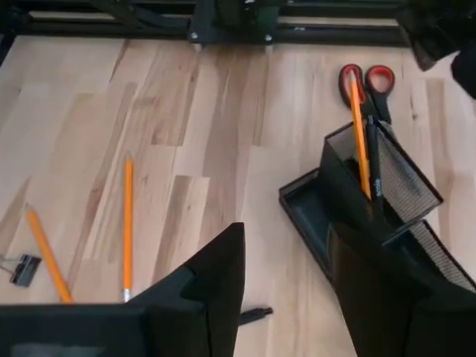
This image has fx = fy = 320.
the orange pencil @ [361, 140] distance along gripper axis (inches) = 7.7
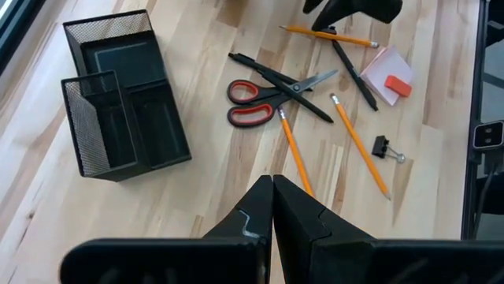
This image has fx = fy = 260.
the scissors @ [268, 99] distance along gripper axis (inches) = 11.8
